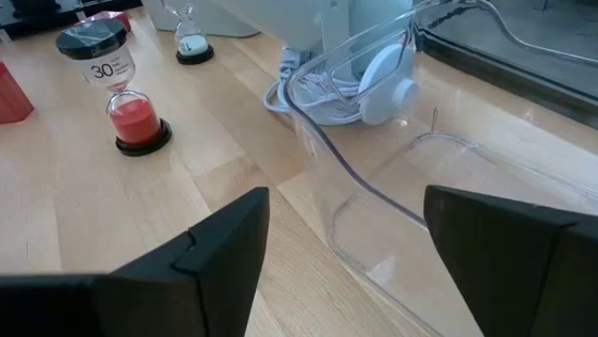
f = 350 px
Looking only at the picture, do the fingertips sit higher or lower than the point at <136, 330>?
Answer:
higher
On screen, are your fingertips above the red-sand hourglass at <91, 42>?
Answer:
no
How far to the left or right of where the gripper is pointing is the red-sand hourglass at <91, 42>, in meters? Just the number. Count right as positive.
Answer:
-0.166
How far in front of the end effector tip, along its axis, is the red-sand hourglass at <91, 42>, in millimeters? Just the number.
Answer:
150
